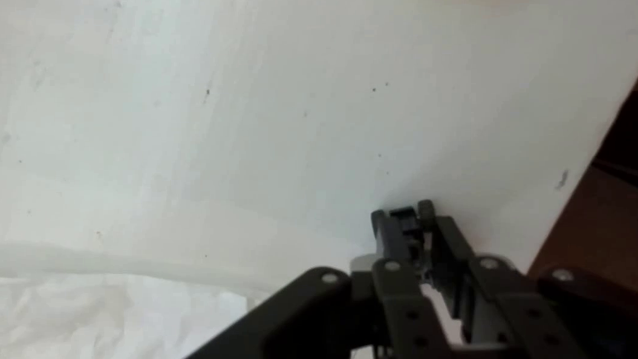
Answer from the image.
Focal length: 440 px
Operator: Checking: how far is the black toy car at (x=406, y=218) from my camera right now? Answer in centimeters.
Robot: It's 17.1 cm away.
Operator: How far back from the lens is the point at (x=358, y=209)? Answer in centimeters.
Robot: That's 17.8 cm.
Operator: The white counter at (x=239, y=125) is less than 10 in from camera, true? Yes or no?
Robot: yes
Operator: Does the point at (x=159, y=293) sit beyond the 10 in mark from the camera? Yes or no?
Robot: no
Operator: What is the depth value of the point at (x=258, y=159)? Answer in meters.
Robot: The camera is 0.176 m from the point at (x=258, y=159).
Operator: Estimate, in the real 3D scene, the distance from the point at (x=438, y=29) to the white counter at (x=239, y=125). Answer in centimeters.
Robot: It's about 8.2 cm.
